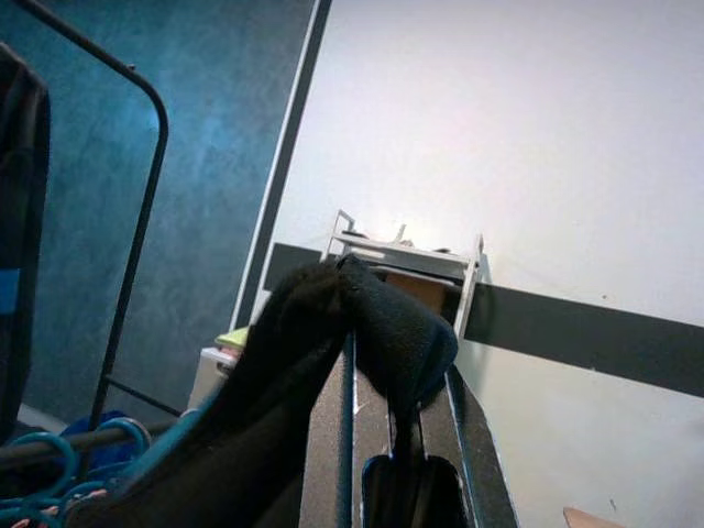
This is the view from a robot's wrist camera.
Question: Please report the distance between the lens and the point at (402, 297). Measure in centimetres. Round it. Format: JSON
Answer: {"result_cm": 9}

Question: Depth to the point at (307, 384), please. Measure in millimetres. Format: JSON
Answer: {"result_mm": 94}

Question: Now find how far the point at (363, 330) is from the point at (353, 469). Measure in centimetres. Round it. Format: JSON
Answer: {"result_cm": 3}

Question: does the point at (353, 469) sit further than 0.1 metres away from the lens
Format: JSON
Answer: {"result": false}

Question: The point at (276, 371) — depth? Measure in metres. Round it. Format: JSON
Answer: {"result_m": 0.10}

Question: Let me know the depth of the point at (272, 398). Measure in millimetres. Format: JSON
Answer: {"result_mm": 95}

